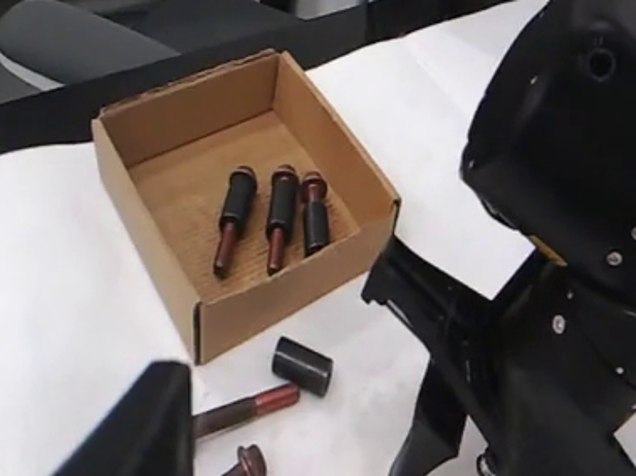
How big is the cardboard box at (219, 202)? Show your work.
True size ≈ 14.4 cm
Edge pixels: (137, 245), (351, 134)
Size in pixels = sqrt((351 - 137)^2 + (245 - 134)^2) = 241 px
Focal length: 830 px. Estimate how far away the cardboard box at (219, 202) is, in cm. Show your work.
Distance = focal length * true size / size in pixels = 830 * 14.4 / 241 = 49.6 cm
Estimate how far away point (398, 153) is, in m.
0.56
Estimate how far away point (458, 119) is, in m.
0.59
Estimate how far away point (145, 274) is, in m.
0.47
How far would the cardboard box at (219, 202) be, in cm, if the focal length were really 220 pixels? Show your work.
Distance = focal length * true size / size in pixels = 220 * 14.4 / 241 = 13.1 cm
